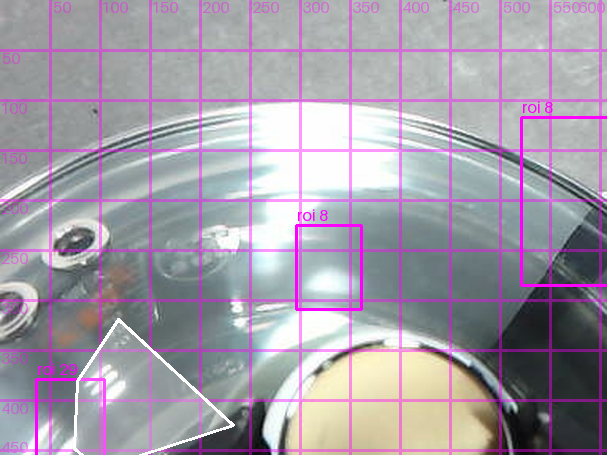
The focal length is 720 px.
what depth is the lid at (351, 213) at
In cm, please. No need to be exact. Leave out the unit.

22

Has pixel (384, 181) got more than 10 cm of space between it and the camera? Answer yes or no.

yes

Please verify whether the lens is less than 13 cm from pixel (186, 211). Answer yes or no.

no

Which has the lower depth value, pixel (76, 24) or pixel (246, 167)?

pixel (246, 167)

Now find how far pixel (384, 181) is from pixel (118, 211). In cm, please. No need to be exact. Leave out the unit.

8

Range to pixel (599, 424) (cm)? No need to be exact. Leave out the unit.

21

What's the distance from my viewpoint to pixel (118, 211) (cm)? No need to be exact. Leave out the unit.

21

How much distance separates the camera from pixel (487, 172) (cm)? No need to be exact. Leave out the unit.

22

